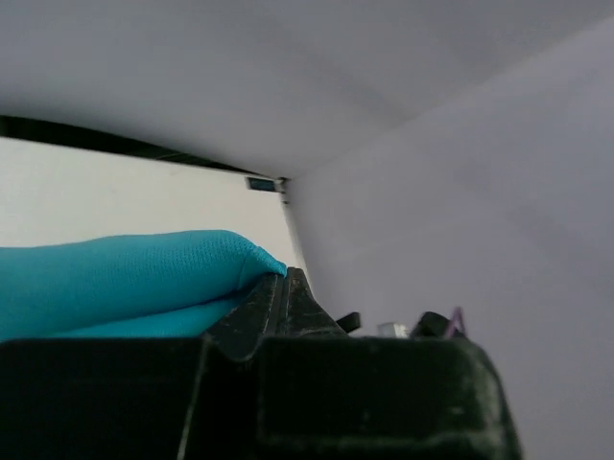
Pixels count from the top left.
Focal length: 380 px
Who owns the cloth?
Can't tell from the photo.
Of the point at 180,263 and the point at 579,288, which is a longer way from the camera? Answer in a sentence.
The point at 579,288 is further.
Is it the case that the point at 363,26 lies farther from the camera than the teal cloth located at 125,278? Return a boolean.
true
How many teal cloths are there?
Just one.
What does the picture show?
A piece of teal fabric at the tip of a black gripper, with a large white surface and pale grey surfaces behind it.
